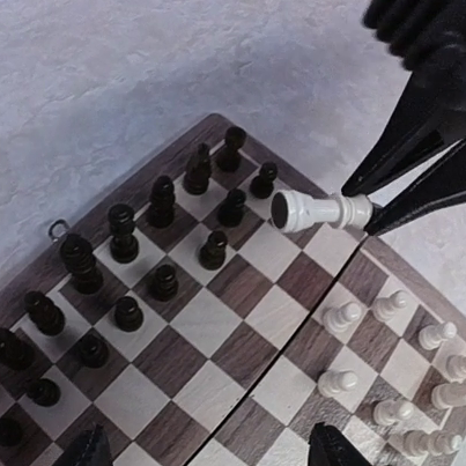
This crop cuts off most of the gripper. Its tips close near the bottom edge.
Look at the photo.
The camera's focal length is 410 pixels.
What's the fingertip-to-target distance if the target is the board at (x=175, y=377)? Round it.
Answer: about 12 cm
